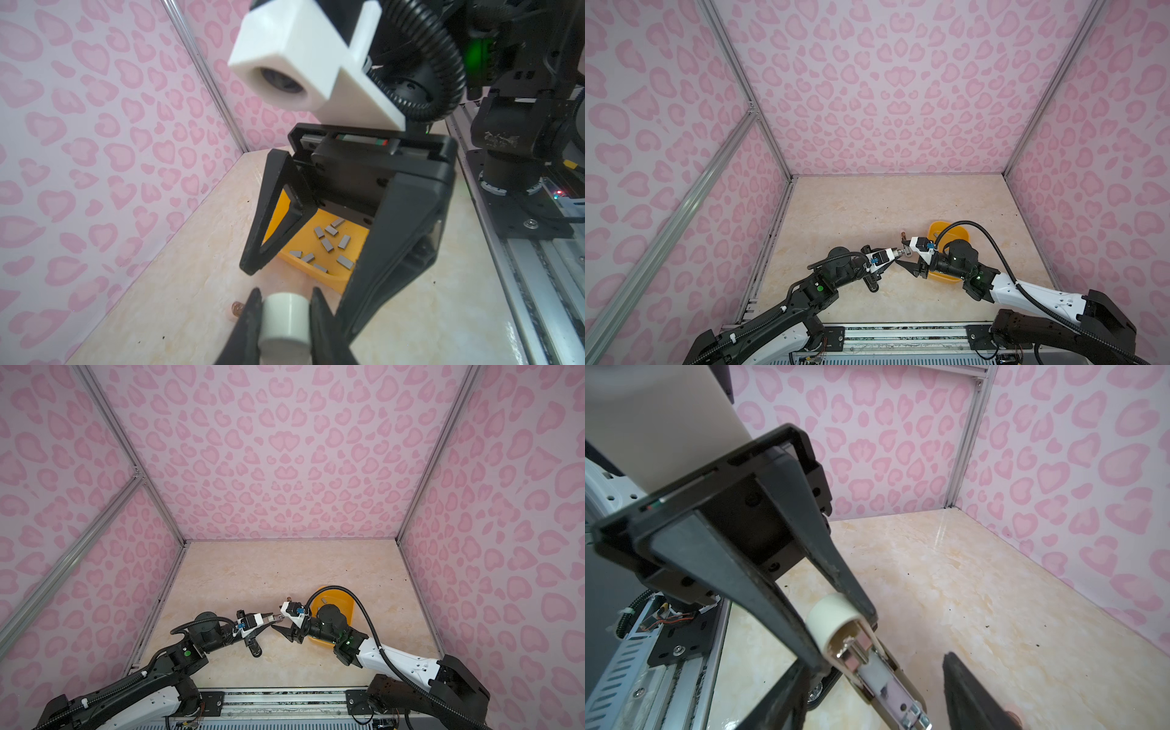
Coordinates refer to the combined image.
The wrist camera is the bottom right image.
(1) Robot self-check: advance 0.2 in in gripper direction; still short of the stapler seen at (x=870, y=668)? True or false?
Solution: True
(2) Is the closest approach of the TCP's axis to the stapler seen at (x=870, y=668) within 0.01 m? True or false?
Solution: False
